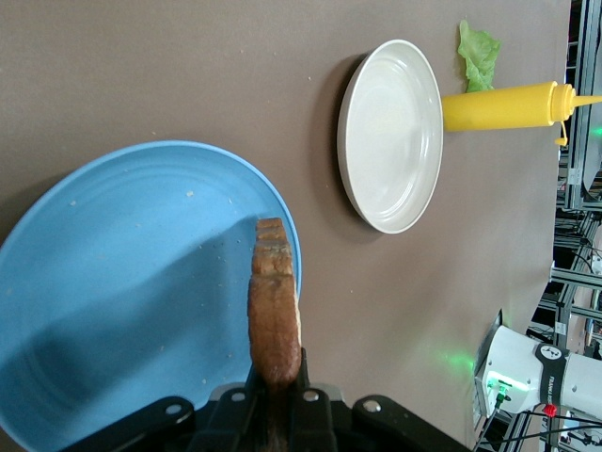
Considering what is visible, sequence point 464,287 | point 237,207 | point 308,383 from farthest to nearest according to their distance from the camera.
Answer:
point 464,287 > point 237,207 > point 308,383

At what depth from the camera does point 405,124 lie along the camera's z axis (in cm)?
43.7

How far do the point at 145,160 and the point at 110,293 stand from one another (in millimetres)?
81

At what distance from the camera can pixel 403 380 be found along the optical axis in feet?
1.79

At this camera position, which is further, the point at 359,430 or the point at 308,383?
the point at 308,383

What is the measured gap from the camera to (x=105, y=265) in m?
0.21

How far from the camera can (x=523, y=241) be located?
1002 mm

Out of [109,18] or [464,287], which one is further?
[464,287]

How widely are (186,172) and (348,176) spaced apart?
155 mm

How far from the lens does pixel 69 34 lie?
0.19 meters

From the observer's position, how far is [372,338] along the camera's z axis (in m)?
0.46

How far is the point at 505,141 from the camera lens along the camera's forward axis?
75.7 cm

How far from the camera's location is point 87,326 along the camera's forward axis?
0.675 ft

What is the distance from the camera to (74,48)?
195 millimetres

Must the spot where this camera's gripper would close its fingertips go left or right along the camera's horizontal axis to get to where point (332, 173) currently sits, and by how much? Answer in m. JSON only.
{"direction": "right", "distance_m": 0.039}

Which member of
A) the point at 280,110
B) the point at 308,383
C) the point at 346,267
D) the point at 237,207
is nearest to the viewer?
the point at 308,383

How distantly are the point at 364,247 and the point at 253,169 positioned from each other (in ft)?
0.65

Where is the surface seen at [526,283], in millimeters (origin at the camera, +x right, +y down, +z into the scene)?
(681, 165, 1107)

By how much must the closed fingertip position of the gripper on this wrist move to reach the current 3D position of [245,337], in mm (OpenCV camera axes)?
(-36, 23, 124)

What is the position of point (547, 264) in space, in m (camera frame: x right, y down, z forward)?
(0.908, 0.127, 1.345)

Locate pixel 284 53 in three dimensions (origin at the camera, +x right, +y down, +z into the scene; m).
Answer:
(-0.016, -0.146, 0.300)

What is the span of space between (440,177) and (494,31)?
0.30m

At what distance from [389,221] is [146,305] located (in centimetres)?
28.4

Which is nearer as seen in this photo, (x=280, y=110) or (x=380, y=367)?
(x=280, y=110)

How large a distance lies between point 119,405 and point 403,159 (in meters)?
0.38

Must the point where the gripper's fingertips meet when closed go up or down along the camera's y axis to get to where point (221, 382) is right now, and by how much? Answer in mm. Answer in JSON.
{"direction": "down", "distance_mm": 53}

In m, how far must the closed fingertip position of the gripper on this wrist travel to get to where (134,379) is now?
0.12
